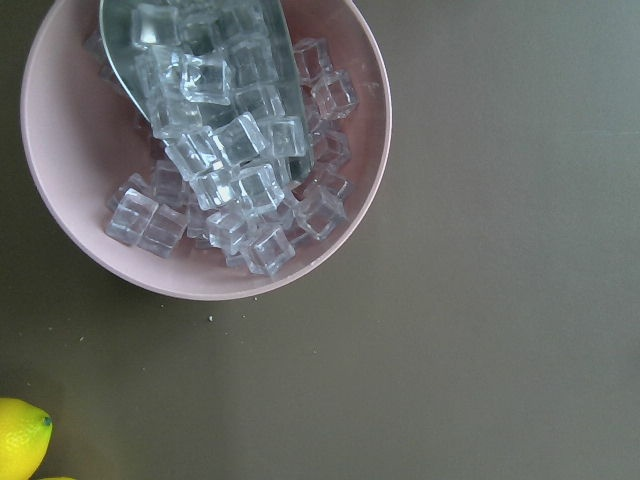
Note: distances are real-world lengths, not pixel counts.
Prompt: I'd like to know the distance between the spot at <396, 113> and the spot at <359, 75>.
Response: 8.0 cm

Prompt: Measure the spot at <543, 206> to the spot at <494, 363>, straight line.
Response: 12.9 cm

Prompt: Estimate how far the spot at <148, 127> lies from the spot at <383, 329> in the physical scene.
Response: 22.9 cm

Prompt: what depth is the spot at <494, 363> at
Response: 36.7 cm

